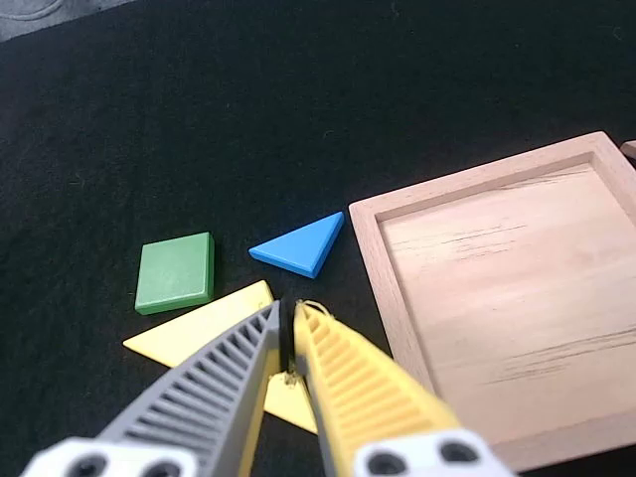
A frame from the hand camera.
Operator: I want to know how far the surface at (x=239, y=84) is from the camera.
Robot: 10.9 in.
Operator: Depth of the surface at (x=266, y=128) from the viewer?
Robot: 10.0 in.
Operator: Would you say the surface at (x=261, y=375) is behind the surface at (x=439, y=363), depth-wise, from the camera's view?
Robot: Nope.
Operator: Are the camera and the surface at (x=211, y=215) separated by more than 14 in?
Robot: Nope.
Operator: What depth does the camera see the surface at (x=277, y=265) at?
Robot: 8.0 in.
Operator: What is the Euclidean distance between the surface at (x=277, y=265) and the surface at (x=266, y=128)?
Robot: 3.5 in.
